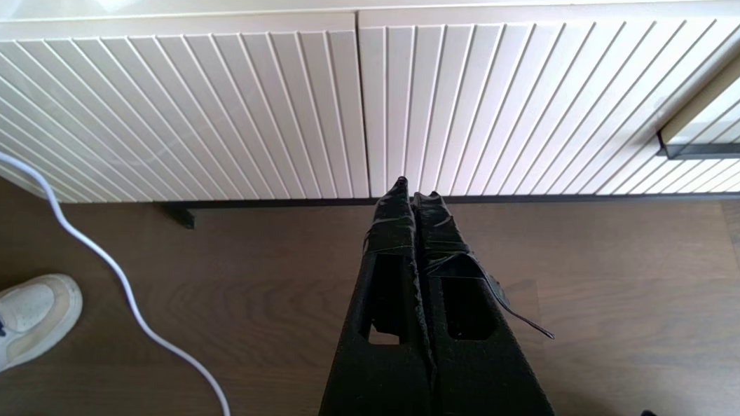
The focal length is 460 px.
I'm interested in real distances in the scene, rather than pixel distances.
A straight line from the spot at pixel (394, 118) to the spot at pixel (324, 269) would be 39.8 centimeters long.
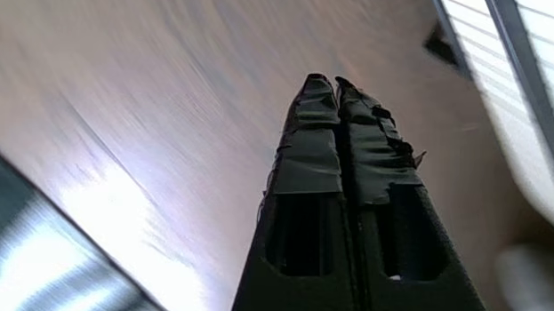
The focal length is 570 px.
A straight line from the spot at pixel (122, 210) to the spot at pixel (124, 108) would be 11.8 centimeters long.
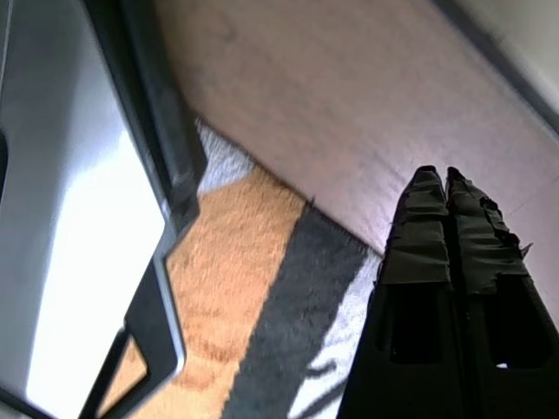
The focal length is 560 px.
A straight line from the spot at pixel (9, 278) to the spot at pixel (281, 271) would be 31.4 centimeters long.
